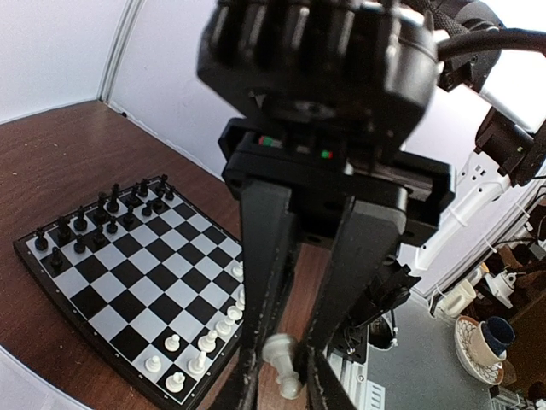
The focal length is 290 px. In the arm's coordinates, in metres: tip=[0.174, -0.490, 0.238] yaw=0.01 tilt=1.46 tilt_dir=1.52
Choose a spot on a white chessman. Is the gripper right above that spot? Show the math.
White chessman: pixel (279, 348)
Where the gripper would land: (280, 365)
Gap right in the image ~ -0.001 m
Gap up in the image ~ 0.006 m
Image right, in the arm's axes = (cos(yaw), sin(yaw)) = (cos(0.01), sin(0.01)) = (1.000, 0.010)
Image up, in the arm's axes = (-sin(yaw), cos(yaw)) = (-0.010, 1.000)
Move = gap right * image right + gap up * image up = -0.001 * (1.000, 0.010) + 0.006 * (-0.010, 1.000) = (-0.001, 0.006) m
Target = tip + move = (0.174, -0.490) + (-0.001, 0.006) = (0.173, -0.484) m
Length of the move = sqrt((-0.001)**2 + 0.006**2) = 0.006 m
Lined up (within 0.02 m)? 0.006 < 0.02, so yes
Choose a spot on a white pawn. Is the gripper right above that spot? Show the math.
White pawn: pixel (171, 342)
Where the gripper would land: (280, 365)
Gap right in the image ~ -0.028 m
Gap up in the image ~ 0.104 m
Image right, in the arm's axes = (cos(yaw), sin(yaw)) = (cos(0.01), sin(0.01)) = (1.000, 0.010)
Image up, in the arm's axes = (-sin(yaw), cos(yaw)) = (-0.010, 1.000)
Move = gap right * image right + gap up * image up = -0.028 * (1.000, 0.010) + 0.104 * (-0.010, 1.000) = (-0.029, 0.104) m
Target = tip + move = (0.174, -0.490) + (-0.029, 0.104) = (0.145, -0.386) m
Length of the move = sqrt((-0.029)**2 + 0.104**2) = 0.108 m
Lined up (within 0.02 m)? 0.108 >= 0.02, so no
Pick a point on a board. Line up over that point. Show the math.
Board: pixel (158, 282)
Where the gripper would land: (280, 365)
Gap right in the image ~ -0.066 m
Gap up in the image ~ 0.177 m
Image right, in the arm's axes = (cos(yaw), sin(yaw)) = (cos(0.01), sin(0.01)) = (1.000, 0.010)
Image up, in the arm's axes = (-sin(yaw), cos(yaw)) = (-0.010, 1.000)
Move = gap right * image right + gap up * image up = -0.066 * (1.000, 0.010) + 0.177 * (-0.010, 1.000) = (-0.068, 0.176) m
Target = tip + move = (0.174, -0.490) + (-0.068, 0.176) = (0.106, -0.314) m
Length of the move = sqrt((-0.068)**2 + 0.176**2) = 0.189 m
Lined up already (within 0.02 m)? 0.189 >= 0.02, so no
